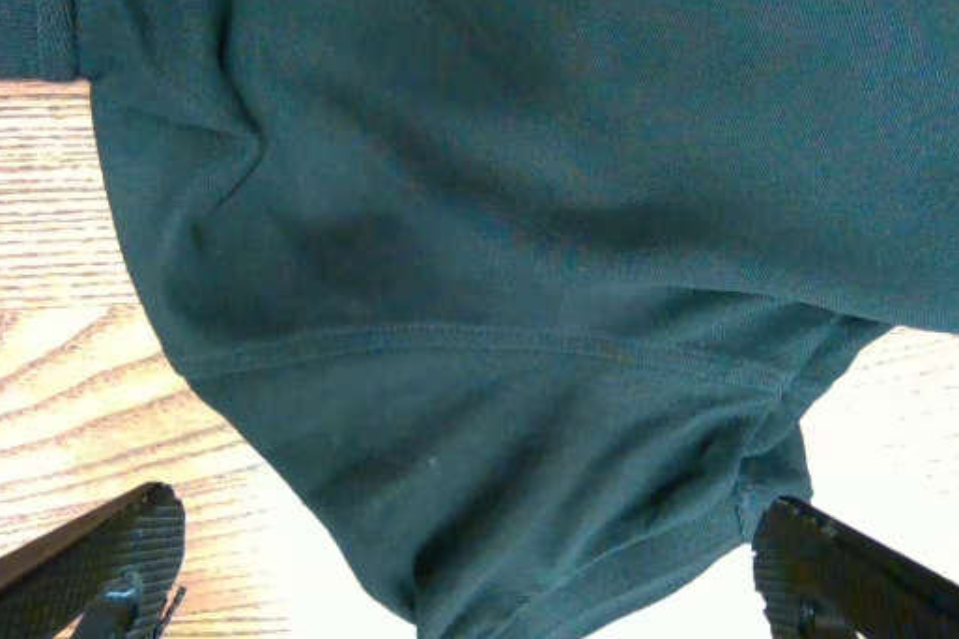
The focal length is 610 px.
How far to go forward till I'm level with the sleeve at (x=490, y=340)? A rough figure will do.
9cm.
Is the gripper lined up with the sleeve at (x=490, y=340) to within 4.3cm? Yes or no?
Yes.
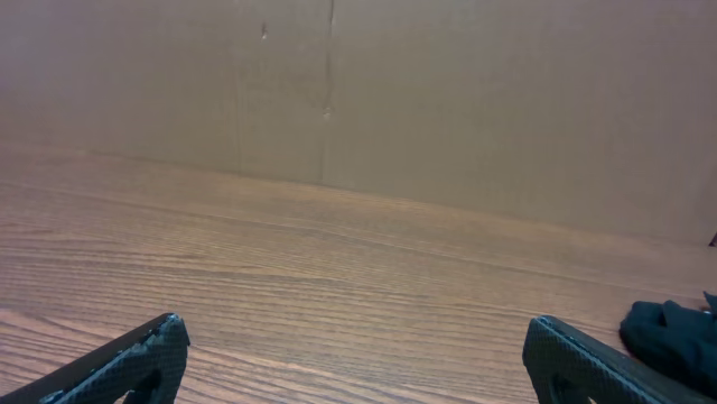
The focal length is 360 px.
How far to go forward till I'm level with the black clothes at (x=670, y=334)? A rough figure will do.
20cm.
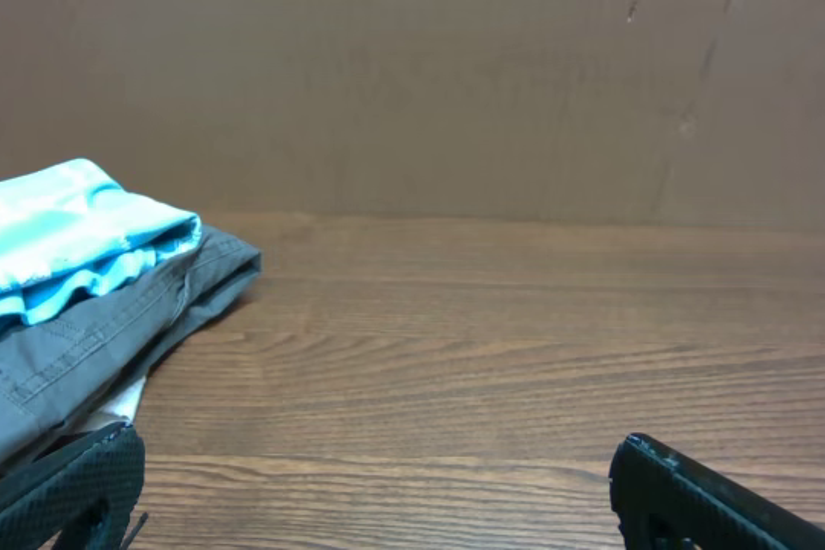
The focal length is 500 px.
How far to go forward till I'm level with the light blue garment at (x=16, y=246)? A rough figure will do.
22cm.
